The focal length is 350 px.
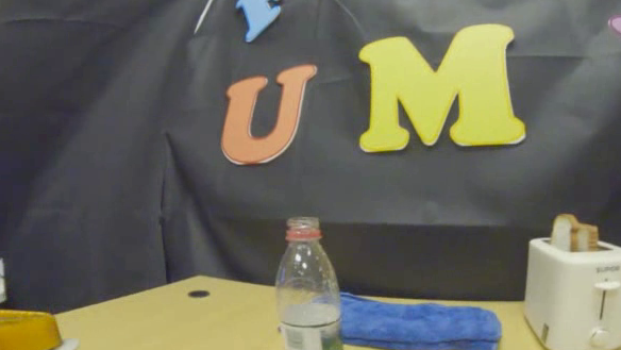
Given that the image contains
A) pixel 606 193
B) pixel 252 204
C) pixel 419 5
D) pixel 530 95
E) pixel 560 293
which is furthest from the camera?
pixel 252 204

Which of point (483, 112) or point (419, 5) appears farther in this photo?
point (419, 5)

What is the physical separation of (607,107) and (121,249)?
1476 millimetres

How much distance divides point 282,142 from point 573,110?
73.2 cm

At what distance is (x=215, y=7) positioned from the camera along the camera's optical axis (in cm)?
146.1

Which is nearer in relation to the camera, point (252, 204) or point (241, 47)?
point (252, 204)

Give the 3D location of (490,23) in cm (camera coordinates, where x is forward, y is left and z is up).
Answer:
(64.9, -38.2, 42.1)

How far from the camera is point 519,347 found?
1.199ft

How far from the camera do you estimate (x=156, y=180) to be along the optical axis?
1225 millimetres

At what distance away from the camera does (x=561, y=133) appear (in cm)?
51.2

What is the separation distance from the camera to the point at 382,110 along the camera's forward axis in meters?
0.777

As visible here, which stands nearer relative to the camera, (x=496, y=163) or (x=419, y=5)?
(x=496, y=163)

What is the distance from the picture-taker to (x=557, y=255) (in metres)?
0.346

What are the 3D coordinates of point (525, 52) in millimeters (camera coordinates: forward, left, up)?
(582, -429, 318)

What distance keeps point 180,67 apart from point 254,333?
128.3cm

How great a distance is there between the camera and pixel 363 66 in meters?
0.848

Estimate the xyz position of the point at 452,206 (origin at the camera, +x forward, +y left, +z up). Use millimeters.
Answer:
(635, -281, -70)

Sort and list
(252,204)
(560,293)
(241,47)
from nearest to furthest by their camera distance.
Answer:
(560,293) < (252,204) < (241,47)

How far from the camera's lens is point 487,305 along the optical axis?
56.5 centimetres

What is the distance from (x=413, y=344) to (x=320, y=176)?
0.521 meters

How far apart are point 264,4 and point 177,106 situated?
56.2cm

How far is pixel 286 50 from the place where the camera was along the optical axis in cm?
106.3

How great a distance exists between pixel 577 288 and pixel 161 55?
63.99 inches
